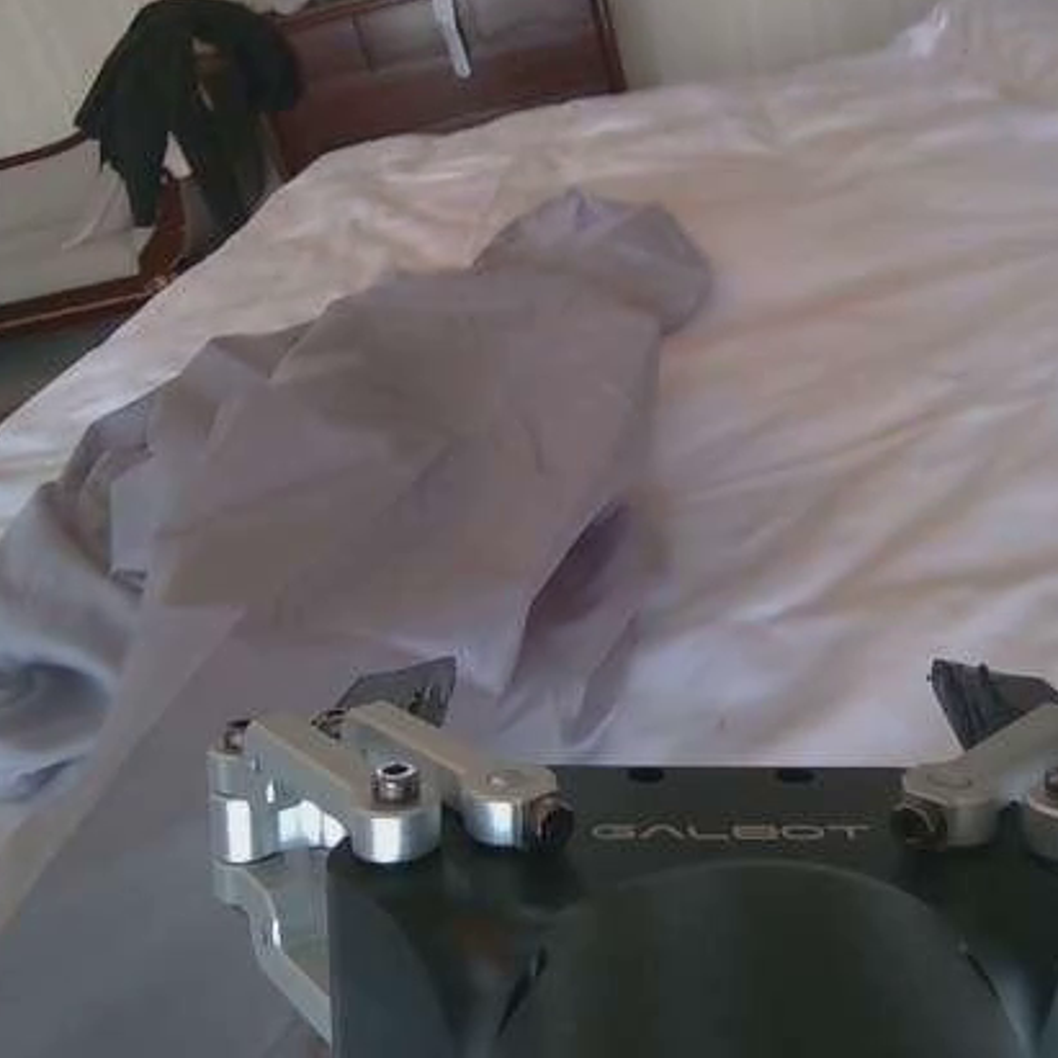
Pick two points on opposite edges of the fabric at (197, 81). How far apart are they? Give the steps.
True size ≈ 70.6 cm
Edge pixels: (137, 221), (231, 3)
Size in pixels = sqrt((231 - 137)^2 + (221 - 3)^2) = 237 px
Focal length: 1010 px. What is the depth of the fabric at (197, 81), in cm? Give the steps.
Distance = focal length * true size / size in pixels = 1010 * 70.6 / 237 = 300.9 cm
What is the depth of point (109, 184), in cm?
312.5
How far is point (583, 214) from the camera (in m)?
0.89
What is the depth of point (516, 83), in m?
3.18
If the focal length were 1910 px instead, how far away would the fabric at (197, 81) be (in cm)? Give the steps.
Distance = focal length * true size / size in pixels = 1910 * 70.6 / 237 = 569.0 cm
